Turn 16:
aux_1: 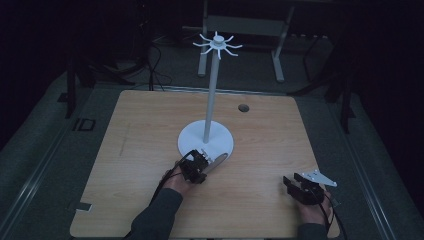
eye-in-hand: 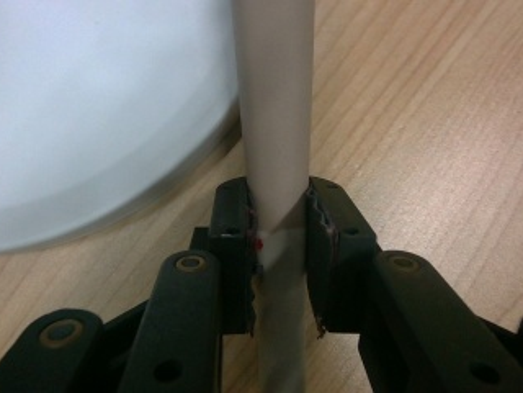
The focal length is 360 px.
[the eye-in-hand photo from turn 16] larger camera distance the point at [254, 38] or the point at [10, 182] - the point at [10, 182]
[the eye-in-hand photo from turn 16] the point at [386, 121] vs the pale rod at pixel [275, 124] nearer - the pale rod at pixel [275, 124]
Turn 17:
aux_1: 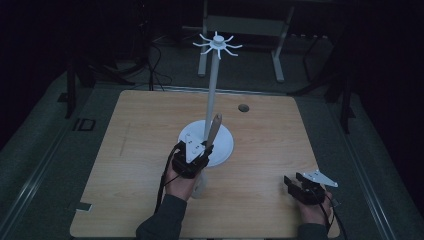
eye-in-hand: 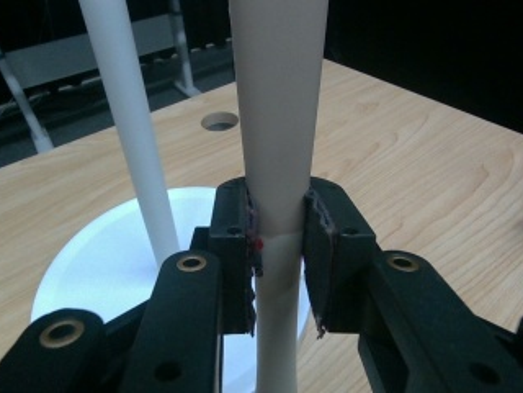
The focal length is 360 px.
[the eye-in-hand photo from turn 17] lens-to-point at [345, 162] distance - 39.1 cm
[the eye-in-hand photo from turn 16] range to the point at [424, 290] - 6.5 cm
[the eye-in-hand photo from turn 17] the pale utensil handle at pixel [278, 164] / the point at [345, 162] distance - 31.8 cm
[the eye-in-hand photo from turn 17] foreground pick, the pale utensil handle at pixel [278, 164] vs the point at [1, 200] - the pale utensil handle at pixel [278, 164]
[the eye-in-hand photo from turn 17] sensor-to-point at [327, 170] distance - 38.0 cm
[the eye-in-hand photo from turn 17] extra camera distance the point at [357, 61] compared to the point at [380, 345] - 141.9 cm
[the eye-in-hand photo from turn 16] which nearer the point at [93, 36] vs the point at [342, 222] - the point at [342, 222]
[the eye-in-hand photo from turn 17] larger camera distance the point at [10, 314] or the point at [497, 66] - the point at [497, 66]
